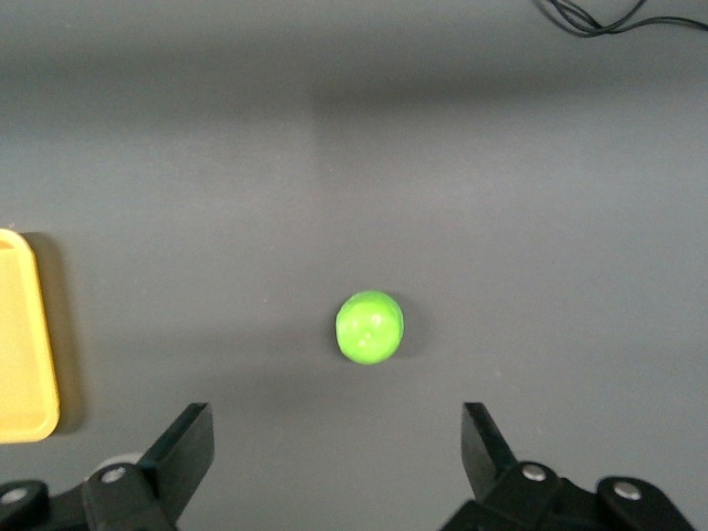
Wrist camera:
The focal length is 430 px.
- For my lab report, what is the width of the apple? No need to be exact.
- 74 millimetres
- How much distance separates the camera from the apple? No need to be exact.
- 442 millimetres
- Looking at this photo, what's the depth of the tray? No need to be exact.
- 542 millimetres
